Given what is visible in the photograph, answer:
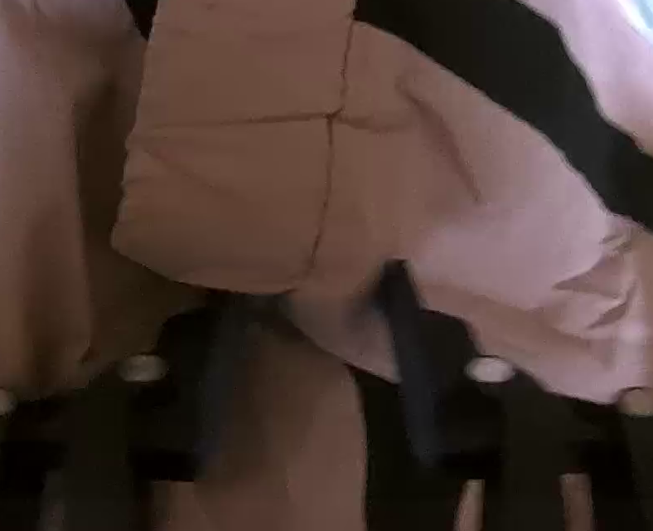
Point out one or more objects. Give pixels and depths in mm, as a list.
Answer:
- folded sleeve cuff [246, 114]: 87 mm

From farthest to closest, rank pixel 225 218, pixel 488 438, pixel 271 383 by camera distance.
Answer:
pixel 271 383 → pixel 225 218 → pixel 488 438

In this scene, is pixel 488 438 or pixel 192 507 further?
pixel 192 507

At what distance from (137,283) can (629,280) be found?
0.209m

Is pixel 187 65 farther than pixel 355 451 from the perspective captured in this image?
No

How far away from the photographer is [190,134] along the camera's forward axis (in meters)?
0.085

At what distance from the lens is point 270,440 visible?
0.384 ft

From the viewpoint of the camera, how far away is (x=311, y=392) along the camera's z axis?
127 mm

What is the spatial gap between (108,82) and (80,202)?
0.027m

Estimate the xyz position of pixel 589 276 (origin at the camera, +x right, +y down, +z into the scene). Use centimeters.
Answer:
(10.5, 0.9, 18.6)

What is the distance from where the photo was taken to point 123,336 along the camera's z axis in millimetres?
96

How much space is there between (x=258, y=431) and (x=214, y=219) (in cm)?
5.4

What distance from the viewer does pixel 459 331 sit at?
94 millimetres

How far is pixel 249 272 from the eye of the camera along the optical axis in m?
0.099

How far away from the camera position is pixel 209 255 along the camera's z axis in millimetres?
94

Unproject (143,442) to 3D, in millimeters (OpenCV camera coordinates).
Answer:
(-25, 27, 67)

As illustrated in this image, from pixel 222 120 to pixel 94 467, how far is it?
61 millimetres

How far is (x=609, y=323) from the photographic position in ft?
0.627
